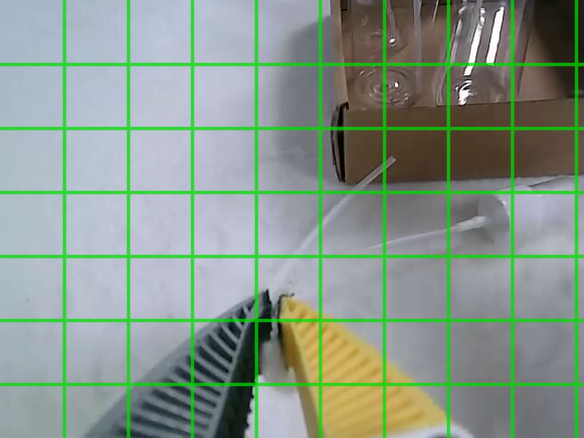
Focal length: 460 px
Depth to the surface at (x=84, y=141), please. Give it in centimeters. It's about 27.7 cm away.
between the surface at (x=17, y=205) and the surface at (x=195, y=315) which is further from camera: The surface at (x=17, y=205) lies farther out.
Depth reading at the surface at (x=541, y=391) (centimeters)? Roughly 18.6 cm.
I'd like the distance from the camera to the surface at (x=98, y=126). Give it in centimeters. Its depth is about 28.2 cm.
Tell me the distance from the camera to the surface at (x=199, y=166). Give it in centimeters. Close to 26.3 cm.
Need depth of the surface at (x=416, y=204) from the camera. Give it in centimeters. It's 23.2 cm away.
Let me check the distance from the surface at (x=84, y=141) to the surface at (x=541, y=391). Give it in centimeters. My estimate is 27.0 cm.
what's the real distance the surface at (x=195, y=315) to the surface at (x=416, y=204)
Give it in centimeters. About 12.2 cm, straight-line.
